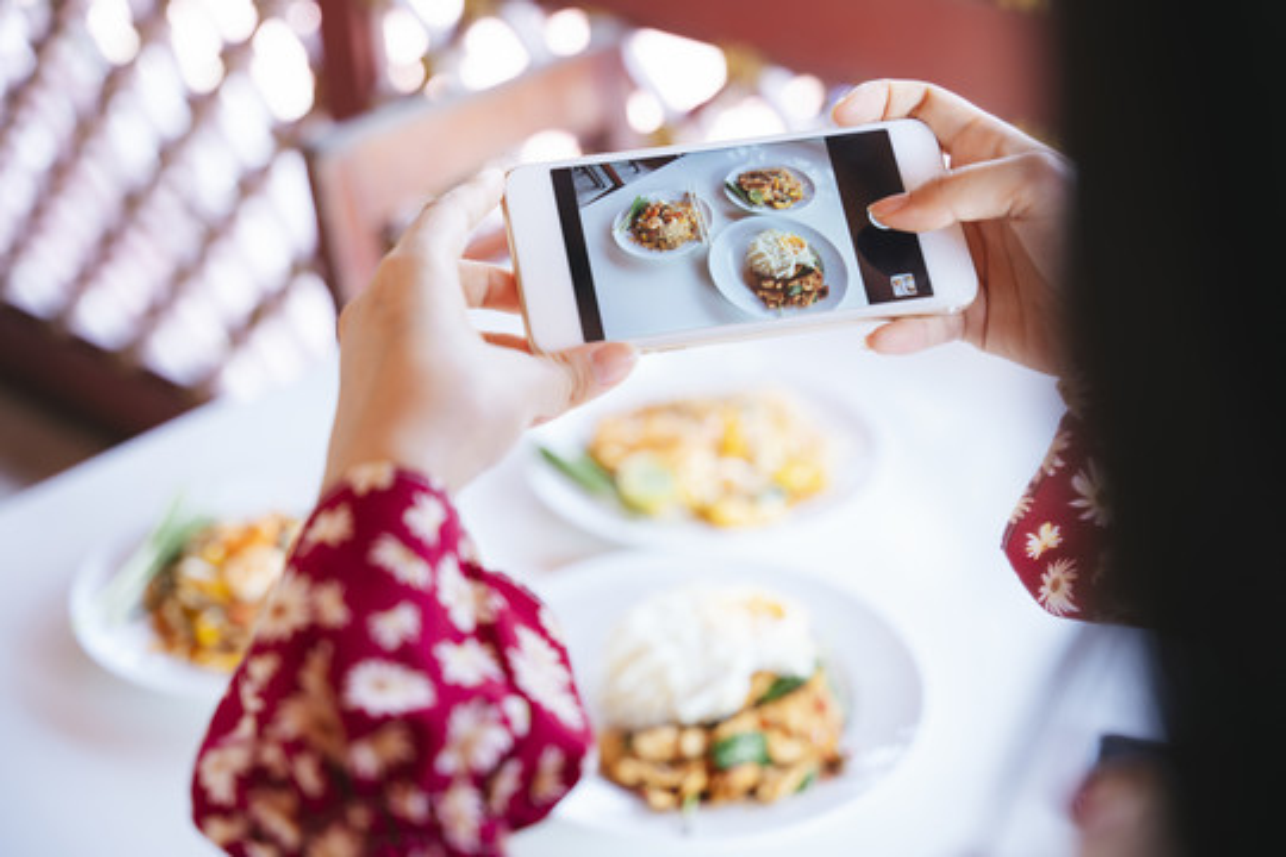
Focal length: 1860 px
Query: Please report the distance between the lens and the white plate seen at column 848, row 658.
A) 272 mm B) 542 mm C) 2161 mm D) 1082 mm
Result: D)
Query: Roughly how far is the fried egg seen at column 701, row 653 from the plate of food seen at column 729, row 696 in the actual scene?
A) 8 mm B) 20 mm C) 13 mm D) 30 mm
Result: D)
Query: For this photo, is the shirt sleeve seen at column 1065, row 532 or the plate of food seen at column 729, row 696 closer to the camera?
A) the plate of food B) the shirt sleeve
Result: B)
